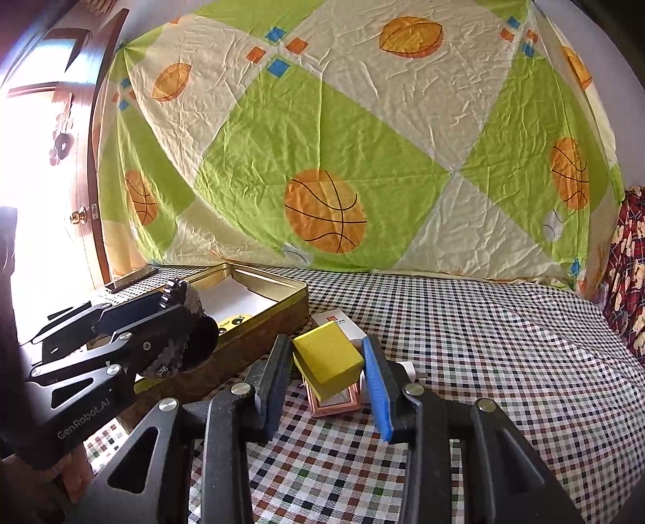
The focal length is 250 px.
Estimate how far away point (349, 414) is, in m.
0.188
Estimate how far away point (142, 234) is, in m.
0.549
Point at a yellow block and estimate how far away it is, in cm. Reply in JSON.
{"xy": [326, 358], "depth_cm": 10.9}
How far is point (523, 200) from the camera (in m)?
0.345
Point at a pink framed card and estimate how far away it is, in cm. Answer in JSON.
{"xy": [334, 403], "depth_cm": 18.2}
